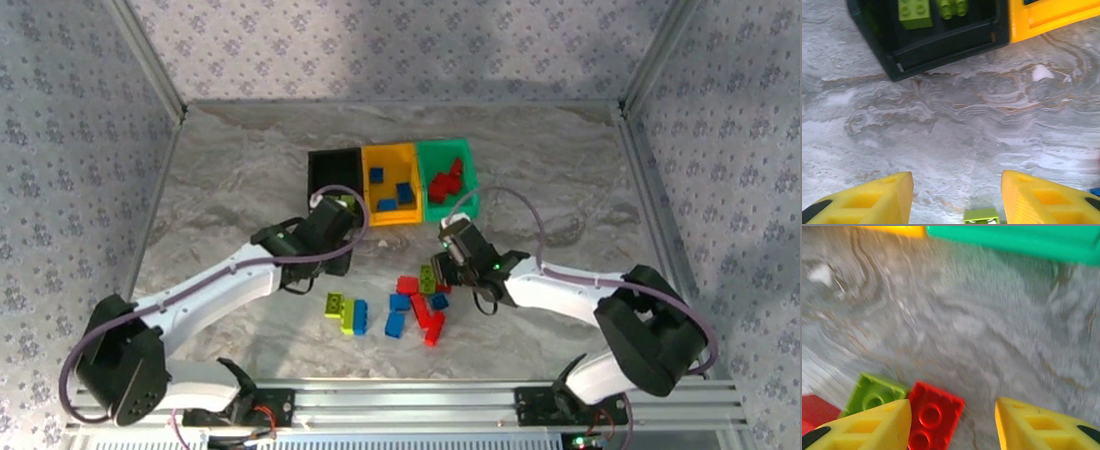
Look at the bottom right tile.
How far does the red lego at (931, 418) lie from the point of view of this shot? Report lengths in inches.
4.3 inches
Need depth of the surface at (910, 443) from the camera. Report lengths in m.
0.105 metres
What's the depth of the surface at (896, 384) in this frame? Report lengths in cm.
11.8 centimetres
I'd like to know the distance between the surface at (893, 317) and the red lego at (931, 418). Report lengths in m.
0.081 metres
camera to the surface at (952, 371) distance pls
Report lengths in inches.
5.2 inches
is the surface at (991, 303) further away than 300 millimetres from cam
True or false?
False
